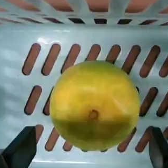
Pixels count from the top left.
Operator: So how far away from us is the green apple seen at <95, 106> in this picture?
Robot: about 0.167 m
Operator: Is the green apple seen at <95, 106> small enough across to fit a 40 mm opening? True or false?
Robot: false
